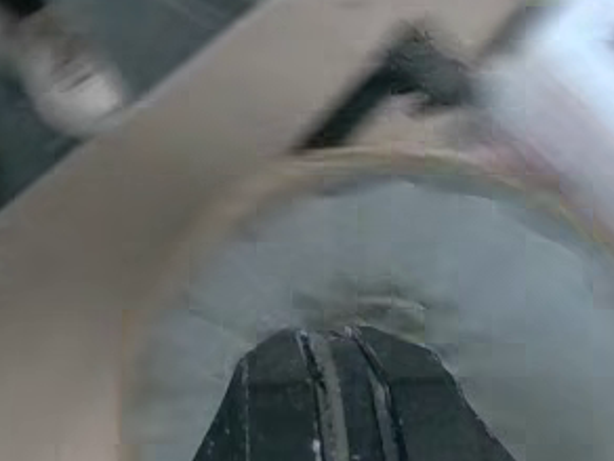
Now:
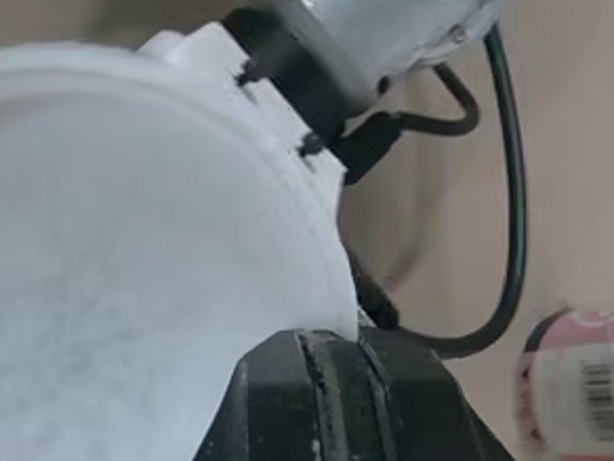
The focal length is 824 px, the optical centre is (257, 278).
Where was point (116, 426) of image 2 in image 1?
out of view
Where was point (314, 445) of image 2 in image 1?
on the gripper
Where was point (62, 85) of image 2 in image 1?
moved
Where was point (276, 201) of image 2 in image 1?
moved
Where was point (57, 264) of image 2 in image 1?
out of view
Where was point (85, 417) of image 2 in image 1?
out of view
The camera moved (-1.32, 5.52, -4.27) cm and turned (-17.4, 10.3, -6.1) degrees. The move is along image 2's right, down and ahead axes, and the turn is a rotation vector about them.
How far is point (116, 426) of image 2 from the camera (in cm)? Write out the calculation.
Match in image 1: out of view, so can't triangulate
Depth ≈ 11.0 cm
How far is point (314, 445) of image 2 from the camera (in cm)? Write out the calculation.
Match in image 1: it moves with the camera, so can't triangulate
Depth ≈ 6.8 cm
